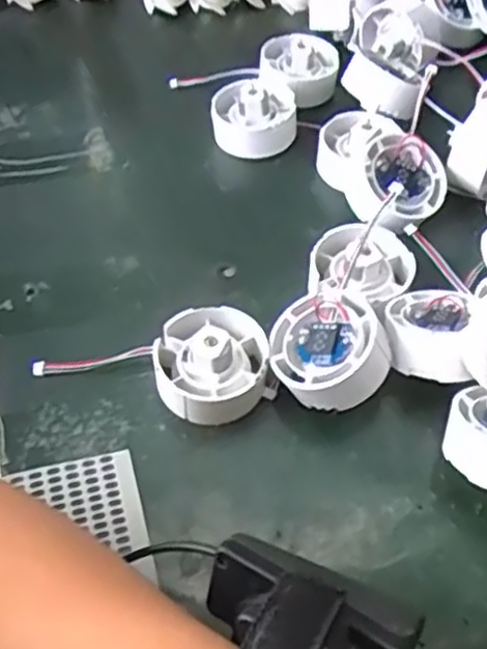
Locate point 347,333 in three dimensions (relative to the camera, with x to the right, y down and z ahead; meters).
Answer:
(0.049, 0.004, 0.339)

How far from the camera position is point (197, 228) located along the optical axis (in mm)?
445

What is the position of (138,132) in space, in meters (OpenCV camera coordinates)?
(-0.071, -0.129, 0.489)

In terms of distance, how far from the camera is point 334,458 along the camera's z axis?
0.341 metres

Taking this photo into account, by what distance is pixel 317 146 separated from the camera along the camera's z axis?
45.4 centimetres

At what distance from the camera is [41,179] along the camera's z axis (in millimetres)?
461

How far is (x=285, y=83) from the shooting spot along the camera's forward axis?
19.70 inches

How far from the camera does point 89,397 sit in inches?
14.13

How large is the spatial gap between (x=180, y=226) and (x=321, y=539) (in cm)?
21.1

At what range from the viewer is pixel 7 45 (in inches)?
23.38

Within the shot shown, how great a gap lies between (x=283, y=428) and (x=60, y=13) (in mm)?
448

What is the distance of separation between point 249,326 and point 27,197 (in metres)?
0.181

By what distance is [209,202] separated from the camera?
458mm

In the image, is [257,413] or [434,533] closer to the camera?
[434,533]

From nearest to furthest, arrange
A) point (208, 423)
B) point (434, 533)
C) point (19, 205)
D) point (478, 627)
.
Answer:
1. point (478, 627)
2. point (434, 533)
3. point (208, 423)
4. point (19, 205)

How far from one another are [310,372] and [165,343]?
0.073 m

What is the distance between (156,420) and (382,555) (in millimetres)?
122

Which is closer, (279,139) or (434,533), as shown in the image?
(434,533)

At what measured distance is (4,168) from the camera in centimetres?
46.7

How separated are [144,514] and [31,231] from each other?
195mm

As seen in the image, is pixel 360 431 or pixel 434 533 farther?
pixel 360 431

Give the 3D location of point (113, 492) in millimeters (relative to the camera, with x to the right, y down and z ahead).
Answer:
(-59, 77, 335)

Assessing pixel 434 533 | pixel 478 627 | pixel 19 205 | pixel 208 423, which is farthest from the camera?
pixel 19 205
